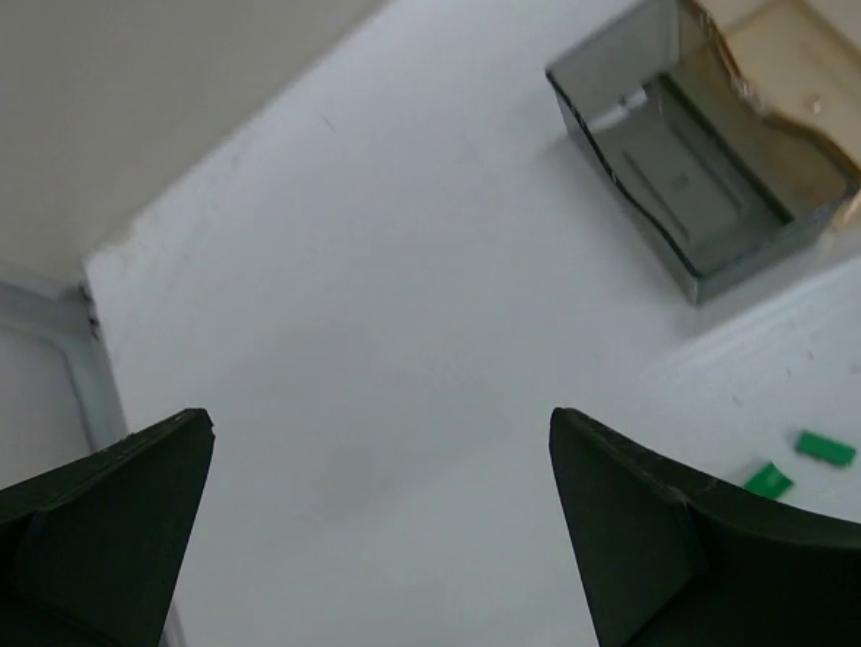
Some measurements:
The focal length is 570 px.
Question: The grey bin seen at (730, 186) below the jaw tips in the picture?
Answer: No.

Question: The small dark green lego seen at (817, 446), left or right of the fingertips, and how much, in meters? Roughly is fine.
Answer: Right by 0.22 meters.

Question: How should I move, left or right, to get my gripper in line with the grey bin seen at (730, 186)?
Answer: Right.

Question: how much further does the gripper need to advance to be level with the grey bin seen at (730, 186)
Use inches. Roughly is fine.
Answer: 8 inches.

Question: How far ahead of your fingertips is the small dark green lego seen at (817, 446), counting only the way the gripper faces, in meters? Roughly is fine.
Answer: 0.07 meters.

